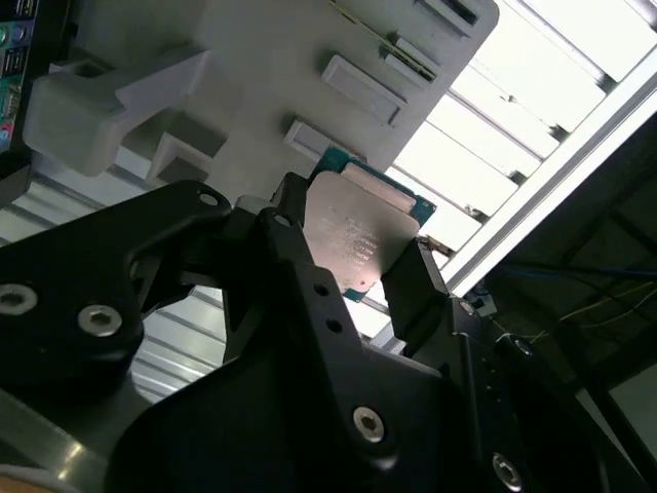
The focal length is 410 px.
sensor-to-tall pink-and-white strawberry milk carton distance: Not in the image
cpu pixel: [356, 231]
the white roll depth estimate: Can't see any white roll
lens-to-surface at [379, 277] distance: 6.2 inches
